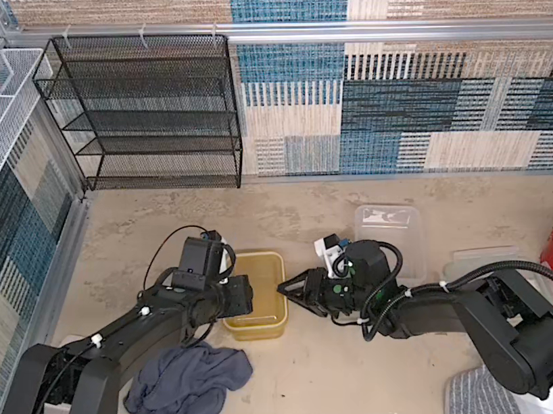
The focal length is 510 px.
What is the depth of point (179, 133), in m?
1.164
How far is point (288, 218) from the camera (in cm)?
116.0
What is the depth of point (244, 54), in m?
1.018
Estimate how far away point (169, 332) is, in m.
0.632
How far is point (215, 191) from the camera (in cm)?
123.0
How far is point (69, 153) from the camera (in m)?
1.013
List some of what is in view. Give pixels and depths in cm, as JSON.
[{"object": "grey striped cloth", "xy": [479, 412], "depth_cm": 87.0}, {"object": "black wire mesh shelf", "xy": [135, 111], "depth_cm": 111.4}]
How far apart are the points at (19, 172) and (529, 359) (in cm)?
97.5
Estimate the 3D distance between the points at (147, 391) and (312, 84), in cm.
67.7
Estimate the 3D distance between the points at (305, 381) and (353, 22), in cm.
67.1
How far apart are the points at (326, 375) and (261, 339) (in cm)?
14.5
